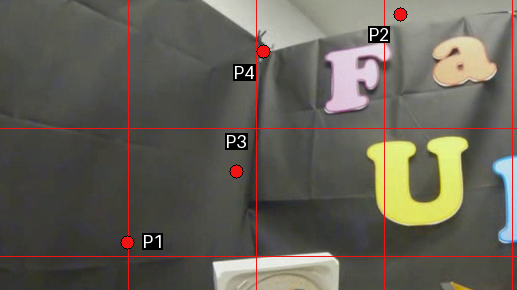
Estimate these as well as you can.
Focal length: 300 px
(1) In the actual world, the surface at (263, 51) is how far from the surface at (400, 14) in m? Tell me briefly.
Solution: Close to 2.10 m.
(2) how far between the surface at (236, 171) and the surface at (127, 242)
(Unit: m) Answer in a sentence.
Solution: That's roughly 0.64 m.
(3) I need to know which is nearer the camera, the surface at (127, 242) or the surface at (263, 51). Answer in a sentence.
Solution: The closer one is the surface at (127, 242).
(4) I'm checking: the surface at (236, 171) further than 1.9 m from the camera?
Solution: no
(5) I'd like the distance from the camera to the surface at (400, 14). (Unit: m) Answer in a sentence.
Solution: The camera is 2.78 m from the surface at (400, 14).
